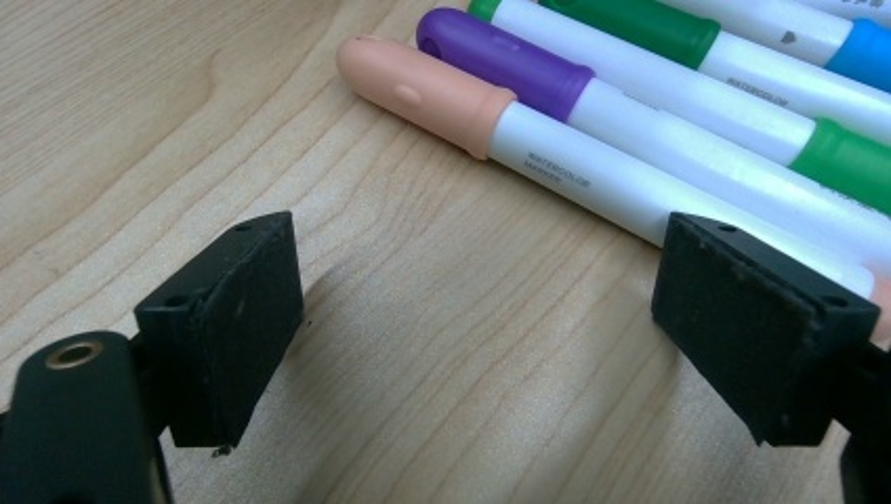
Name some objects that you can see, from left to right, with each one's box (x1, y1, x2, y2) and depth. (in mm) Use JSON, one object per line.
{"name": "peach marker", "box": [336, 36, 876, 298], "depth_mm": 104}
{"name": "purple marker", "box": [416, 8, 891, 275], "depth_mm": 107}
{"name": "green marker", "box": [469, 0, 891, 214], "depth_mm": 100}
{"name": "green marker", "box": [540, 0, 891, 145], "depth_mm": 114}
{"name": "blue marker", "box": [660, 0, 891, 92], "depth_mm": 114}

